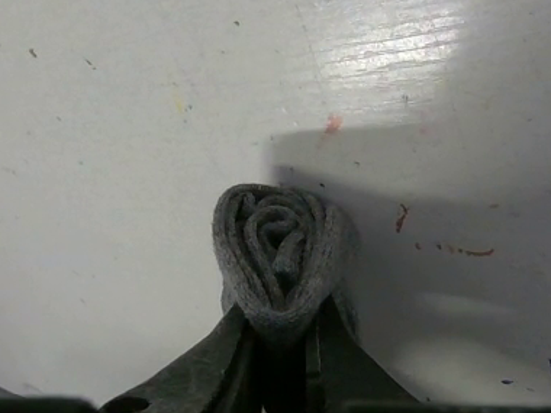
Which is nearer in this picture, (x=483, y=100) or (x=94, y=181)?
(x=483, y=100)

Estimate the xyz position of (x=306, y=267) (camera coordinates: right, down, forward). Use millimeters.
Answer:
(7, 14, 127)

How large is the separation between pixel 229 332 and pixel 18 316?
0.306 metres

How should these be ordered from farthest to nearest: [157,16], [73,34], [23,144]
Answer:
[23,144] > [73,34] > [157,16]

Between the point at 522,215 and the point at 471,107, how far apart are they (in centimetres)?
2.5

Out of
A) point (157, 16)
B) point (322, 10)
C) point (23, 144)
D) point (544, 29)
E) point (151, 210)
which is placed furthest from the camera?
point (23, 144)

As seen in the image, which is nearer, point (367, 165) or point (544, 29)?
point (544, 29)

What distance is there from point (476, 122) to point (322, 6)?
37mm

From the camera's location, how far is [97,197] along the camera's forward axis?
211 millimetres

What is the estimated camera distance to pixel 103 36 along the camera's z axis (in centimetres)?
15.5

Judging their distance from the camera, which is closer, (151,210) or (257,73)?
(257,73)

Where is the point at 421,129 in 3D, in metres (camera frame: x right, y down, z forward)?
(0.030, -0.016, 0.116)

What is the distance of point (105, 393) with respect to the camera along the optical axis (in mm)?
367

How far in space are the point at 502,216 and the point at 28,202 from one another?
202 millimetres

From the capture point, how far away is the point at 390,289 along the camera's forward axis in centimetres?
15.0

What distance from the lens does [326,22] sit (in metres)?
0.114

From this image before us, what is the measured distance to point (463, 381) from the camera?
6.12 inches

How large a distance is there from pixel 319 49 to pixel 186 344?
6.49 inches

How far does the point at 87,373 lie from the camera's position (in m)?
0.359

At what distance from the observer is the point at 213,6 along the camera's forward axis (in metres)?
0.128

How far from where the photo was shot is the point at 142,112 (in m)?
0.165

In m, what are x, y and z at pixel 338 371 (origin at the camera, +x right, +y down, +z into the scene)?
(0.010, 0.026, 0.087)

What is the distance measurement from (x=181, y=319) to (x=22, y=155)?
8.9cm
